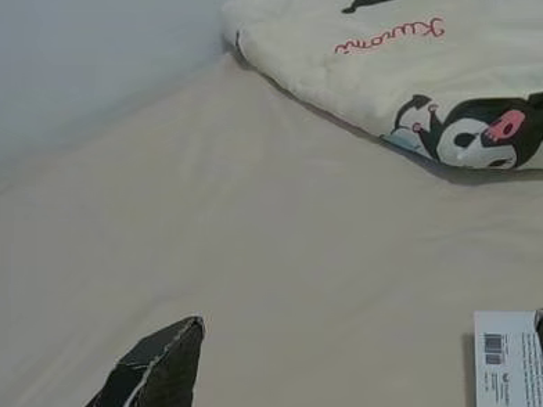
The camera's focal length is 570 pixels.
Pixel <459, 262> or pixel <450, 42>, which one's closer? -> Pixel <459, 262>
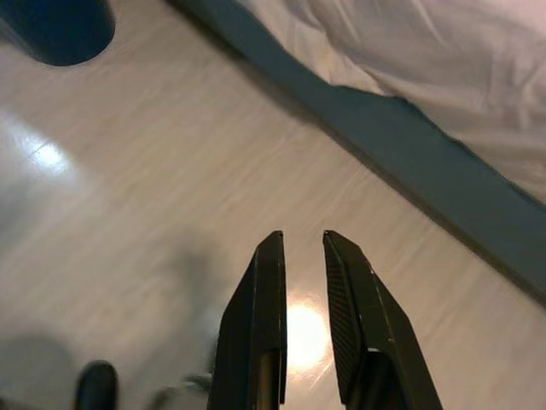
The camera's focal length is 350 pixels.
Pixel <491, 154> or pixel <293, 149>, which one's closer? -> Pixel <491, 154>
